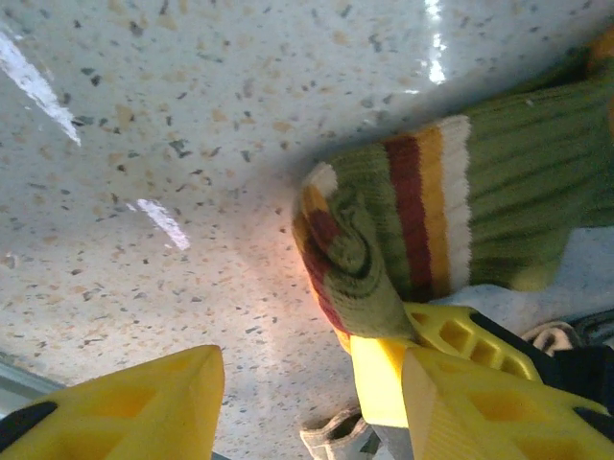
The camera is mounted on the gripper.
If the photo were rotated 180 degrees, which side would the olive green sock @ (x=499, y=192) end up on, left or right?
Left.
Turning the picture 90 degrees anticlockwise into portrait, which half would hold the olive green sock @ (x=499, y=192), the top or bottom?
Top.
